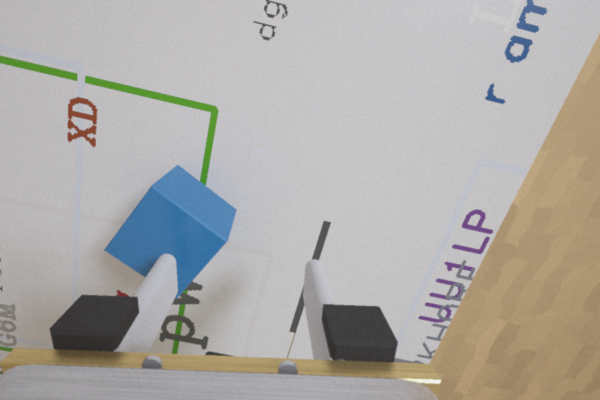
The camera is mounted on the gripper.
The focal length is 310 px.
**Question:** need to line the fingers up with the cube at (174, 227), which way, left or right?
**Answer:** The cube at (174, 227)? left.

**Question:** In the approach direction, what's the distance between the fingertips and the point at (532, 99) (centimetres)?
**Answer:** The point at (532, 99): 5.1 centimetres.

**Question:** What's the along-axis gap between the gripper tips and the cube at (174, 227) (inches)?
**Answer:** Still 0.4 inches.

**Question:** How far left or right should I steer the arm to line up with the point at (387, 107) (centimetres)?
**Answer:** Approximately 7.4 centimetres right.

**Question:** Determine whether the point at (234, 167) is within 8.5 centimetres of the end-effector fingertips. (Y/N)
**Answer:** Y.

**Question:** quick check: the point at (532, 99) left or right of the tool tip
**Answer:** Right, I think.

